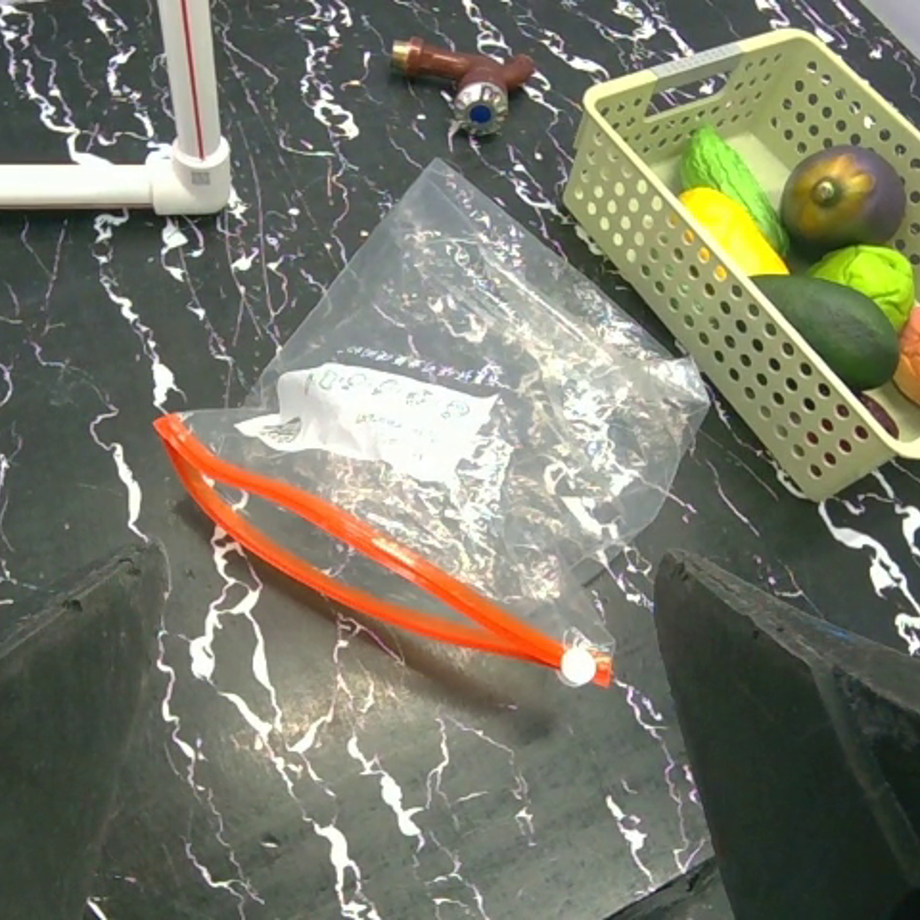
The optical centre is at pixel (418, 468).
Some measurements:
in camera coordinates (x right, y down, z forward), what is the position of the avocado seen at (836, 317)? use inches.
Answer: (9.0, -3.2, 17.7)
